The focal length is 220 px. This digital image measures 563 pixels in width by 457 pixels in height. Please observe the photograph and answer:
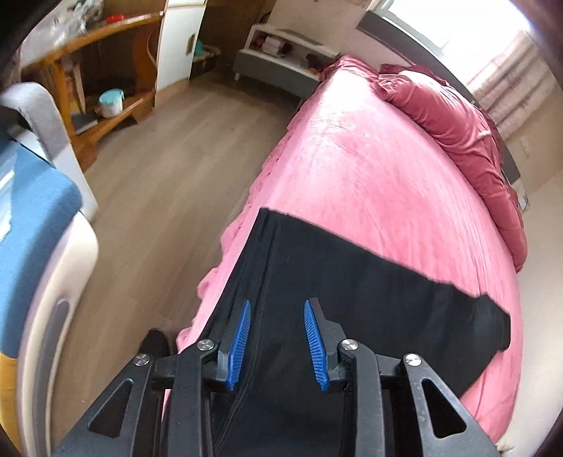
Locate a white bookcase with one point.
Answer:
(282,46)

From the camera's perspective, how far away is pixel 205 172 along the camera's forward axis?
74.0 cm

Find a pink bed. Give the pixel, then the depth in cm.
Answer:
(369, 169), 30.2 cm

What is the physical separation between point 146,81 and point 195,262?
0.83m

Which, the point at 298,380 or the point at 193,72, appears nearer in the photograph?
the point at 298,380

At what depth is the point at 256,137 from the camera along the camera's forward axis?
0.91 metres

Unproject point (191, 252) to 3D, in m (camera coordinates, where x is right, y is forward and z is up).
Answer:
(-0.256, 0.614, -0.023)

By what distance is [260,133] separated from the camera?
937 mm

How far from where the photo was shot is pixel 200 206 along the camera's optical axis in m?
0.68

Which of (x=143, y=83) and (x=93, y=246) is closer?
(x=93, y=246)

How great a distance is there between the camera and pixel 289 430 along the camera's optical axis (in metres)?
0.12

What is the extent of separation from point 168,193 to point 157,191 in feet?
0.14

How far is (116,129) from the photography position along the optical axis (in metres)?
0.67

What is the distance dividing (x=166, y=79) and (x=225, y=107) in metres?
0.37

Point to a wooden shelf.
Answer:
(88, 88)

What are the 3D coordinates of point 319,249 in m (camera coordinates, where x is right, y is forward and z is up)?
(0.038, 0.192, -0.004)

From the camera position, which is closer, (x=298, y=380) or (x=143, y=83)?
(x=298, y=380)

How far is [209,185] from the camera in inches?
28.47

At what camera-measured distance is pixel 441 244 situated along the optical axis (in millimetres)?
295

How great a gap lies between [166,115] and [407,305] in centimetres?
113.4

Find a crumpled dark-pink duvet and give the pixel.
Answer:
(457, 120)
